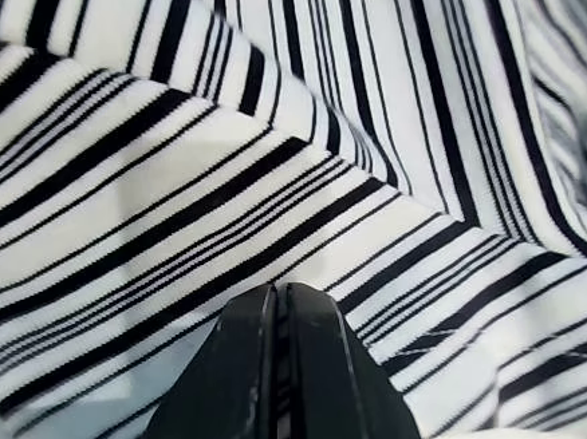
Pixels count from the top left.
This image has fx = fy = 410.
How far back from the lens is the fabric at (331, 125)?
The distance between the lens and the fabric at (331, 125) is 4.5 inches.
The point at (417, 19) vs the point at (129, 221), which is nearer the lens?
In the depth comparison of the point at (417, 19) and the point at (129, 221), the closer one is the point at (129, 221).
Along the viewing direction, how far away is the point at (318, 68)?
Along the camera's viewing axis, the point at (318, 68) is 4.9 inches out.
